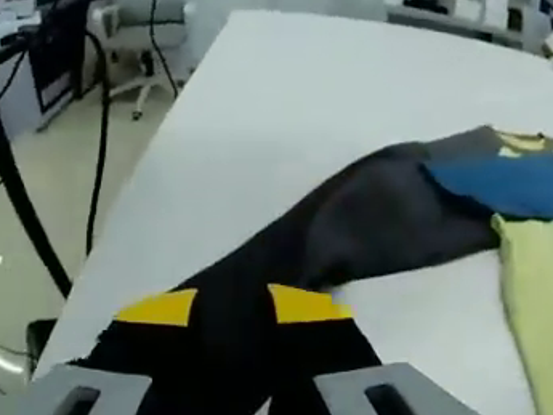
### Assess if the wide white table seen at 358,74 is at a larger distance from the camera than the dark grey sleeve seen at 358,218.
yes

